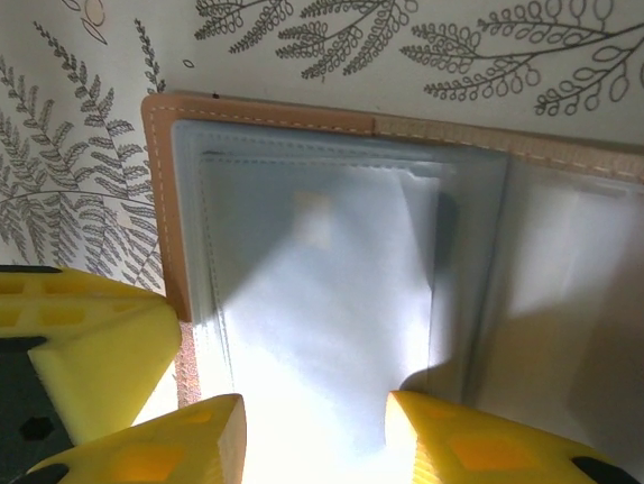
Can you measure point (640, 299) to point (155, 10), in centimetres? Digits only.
11.4
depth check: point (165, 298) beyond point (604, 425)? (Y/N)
Y
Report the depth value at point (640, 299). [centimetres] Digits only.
7.1
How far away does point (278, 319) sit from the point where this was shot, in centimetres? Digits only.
10.2
